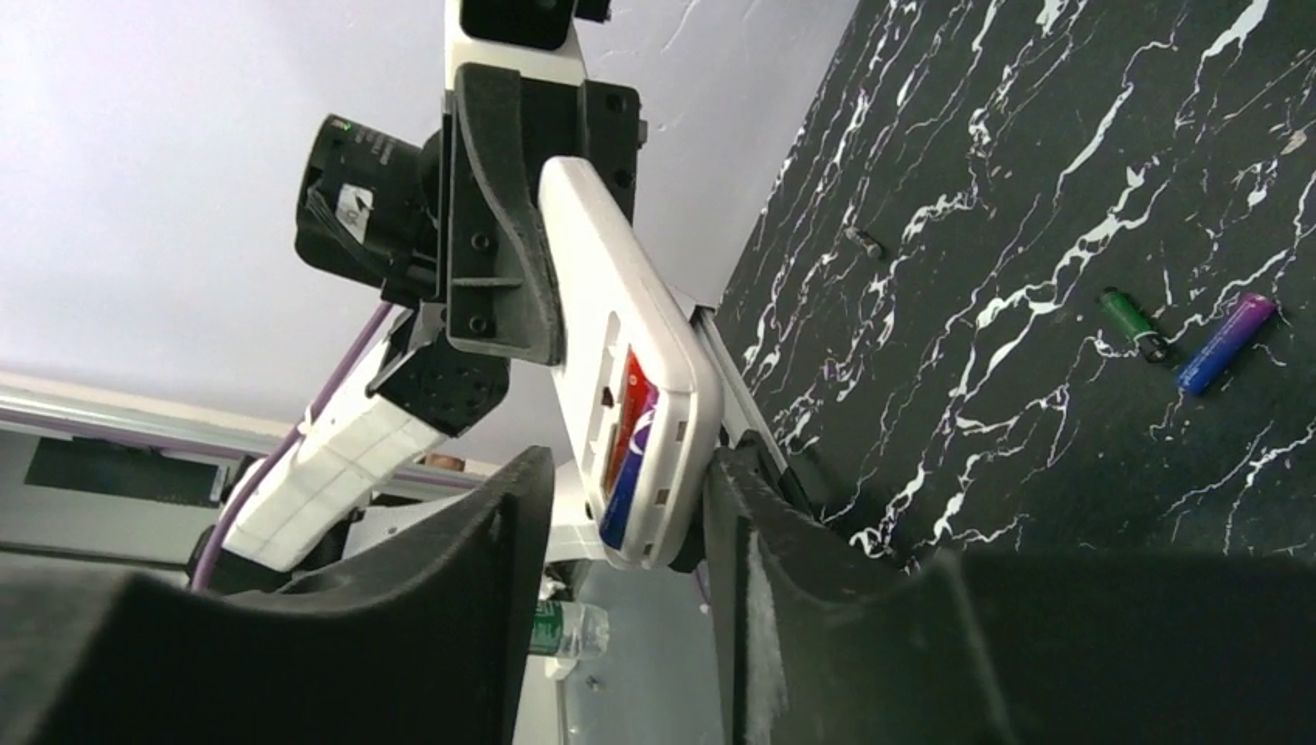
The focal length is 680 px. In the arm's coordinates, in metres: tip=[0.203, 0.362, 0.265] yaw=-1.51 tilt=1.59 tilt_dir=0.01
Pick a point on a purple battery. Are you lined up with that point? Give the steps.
Purple battery: at (1254, 309)
Where the gripper would land if it went straight down: (623, 458)
Offset right in the image ≈ 0.056 m
Offset up in the image ≈ 0.099 m
Image right, in the arm's axes = (cos(yaw), sin(yaw)) = (cos(-1.51), sin(-1.51)) = (0.061, -0.998)
Image up, in the arm's axes = (-sin(yaw), cos(yaw)) = (0.998, 0.061)
Move = offset right * image right + offset up * image up = 0.056 * (0.061, -0.998) + 0.099 * (0.998, 0.061) = (0.102, -0.050) m
Goal = tip + move = (0.203, 0.362) + (0.102, -0.050) = (0.305, 0.312) m
Distance to move = sqrt(0.102^2 + (-0.050)^2) = 0.114 m
Lined up (within 0.02 m)? 0.114 >= 0.02, so no
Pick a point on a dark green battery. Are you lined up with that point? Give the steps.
Dark green battery: at (1135, 326)
Where the gripper would land if it went straight down: (623, 458)
Offset right in the image ≈ 0.021 m
Offset up in the image ≈ 0.125 m
Image right, in the arm's axes = (cos(yaw), sin(yaw)) = (cos(-1.51), sin(-1.51)) = (0.061, -0.998)
Image up, in the arm's axes = (-sin(yaw), cos(yaw)) = (0.998, 0.061)
Move = offset right * image right + offset up * image up = 0.021 * (0.061, -0.998) + 0.125 * (0.998, 0.061) = (0.126, -0.013) m
Goal = tip + move = (0.203, 0.362) + (0.126, -0.013) = (0.329, 0.349) m
Distance to move = sqrt(0.126^2 + (-0.013)^2) = 0.127 m
Lined up (within 0.02 m)? 0.127 >= 0.02, so no
